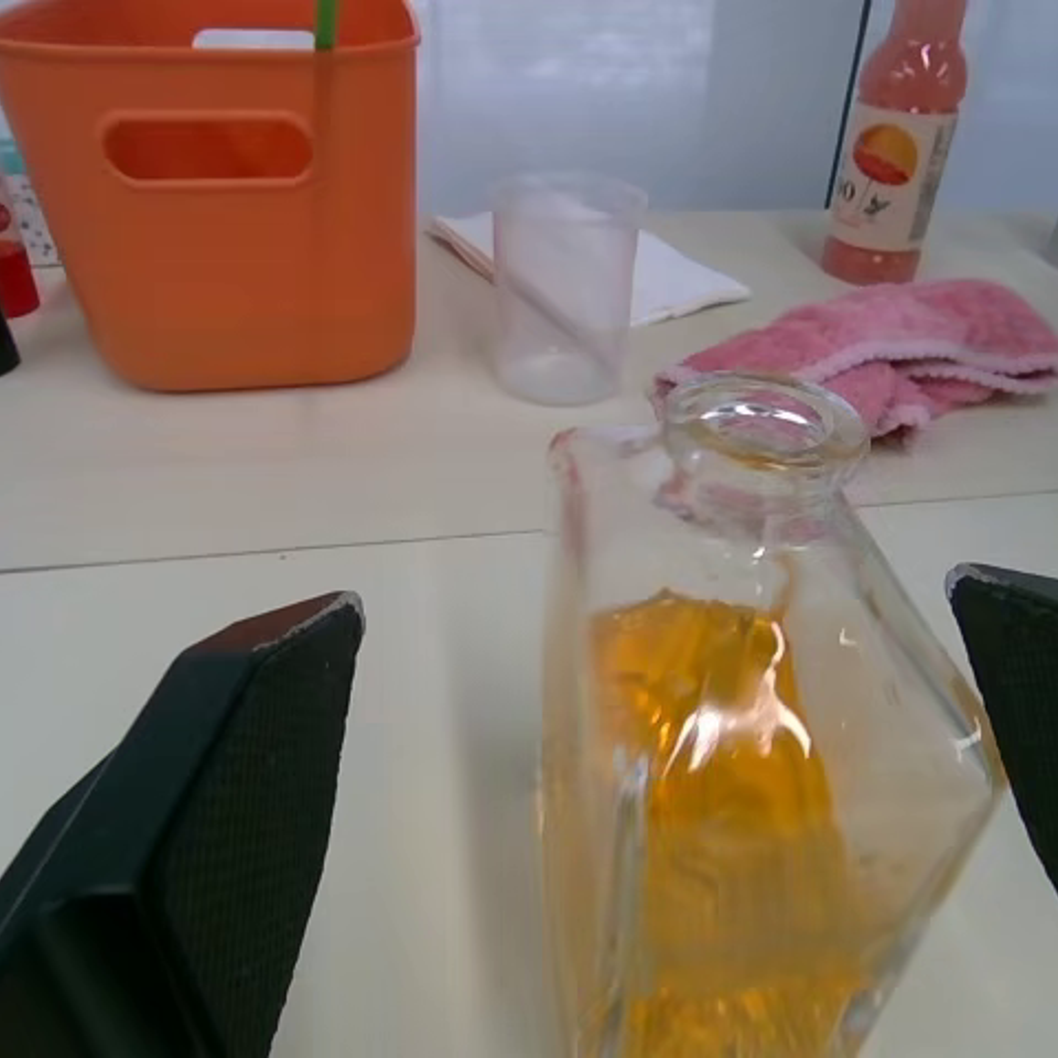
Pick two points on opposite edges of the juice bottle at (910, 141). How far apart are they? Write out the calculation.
Real size: about 6.0 cm
Endpoints: (849, 125), (947, 152)
Apparent size = sqrt((947 - 849)^2 + (152 - 125)^2) = 102 px
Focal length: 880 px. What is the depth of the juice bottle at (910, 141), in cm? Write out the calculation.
Distance = focal length * real size / apparent size = 880 * 6.0 / 102 = 51.8 cm
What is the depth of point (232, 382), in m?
0.402
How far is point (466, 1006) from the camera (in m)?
0.192
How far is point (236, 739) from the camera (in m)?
0.066
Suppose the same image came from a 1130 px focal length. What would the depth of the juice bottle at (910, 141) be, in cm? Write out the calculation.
Distance = focal length * real size / apparent size = 1130 * 6.0 / 102 = 66.5 cm
